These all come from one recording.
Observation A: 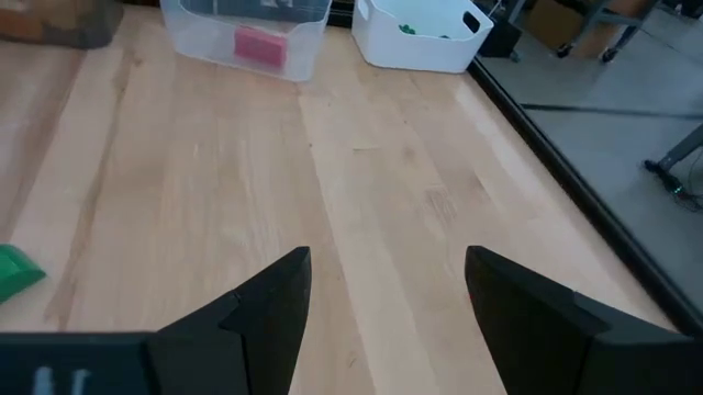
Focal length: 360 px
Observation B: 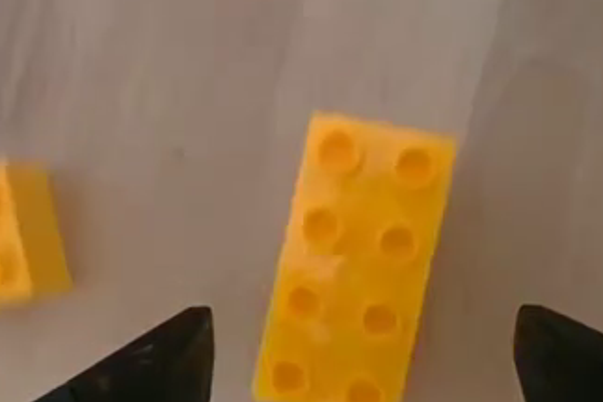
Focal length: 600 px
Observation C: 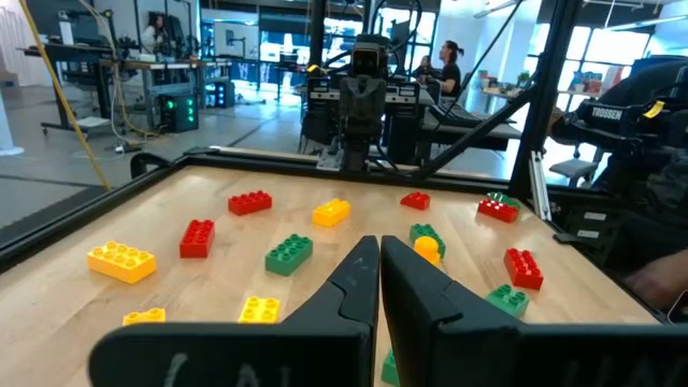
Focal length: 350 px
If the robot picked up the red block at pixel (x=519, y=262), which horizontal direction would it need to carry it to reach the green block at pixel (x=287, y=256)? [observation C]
left
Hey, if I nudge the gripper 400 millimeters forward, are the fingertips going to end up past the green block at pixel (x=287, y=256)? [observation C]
yes
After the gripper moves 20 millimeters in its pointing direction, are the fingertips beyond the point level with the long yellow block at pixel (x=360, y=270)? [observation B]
no
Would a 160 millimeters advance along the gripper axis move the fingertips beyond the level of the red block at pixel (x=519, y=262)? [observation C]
no
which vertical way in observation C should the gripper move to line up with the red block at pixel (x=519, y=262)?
down
